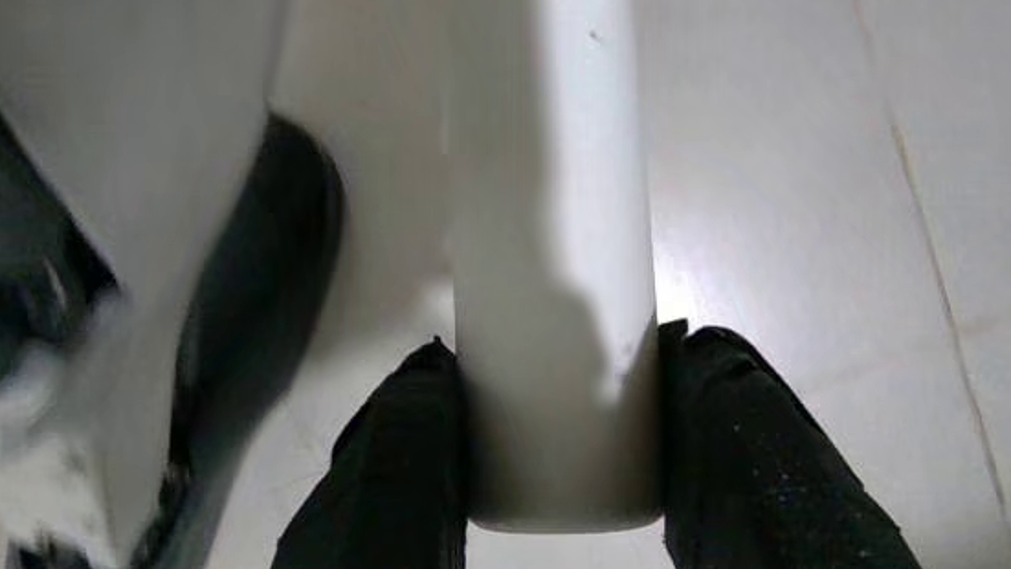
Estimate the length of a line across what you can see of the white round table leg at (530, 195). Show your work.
Actual size ≈ 2.4 cm
Opposite edges: (451, 200), (647, 188)
Apparent size = √((647 − 451)² + (200 − 188)²) = 196 px
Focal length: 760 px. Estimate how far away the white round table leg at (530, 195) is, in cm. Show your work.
Depth = focal length × actual size ÷ apparent size = 760 × 2.4 ÷ 196 = 9.3 cm
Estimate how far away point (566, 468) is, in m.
0.085
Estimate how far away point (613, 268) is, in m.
0.087
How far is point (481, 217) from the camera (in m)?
0.089
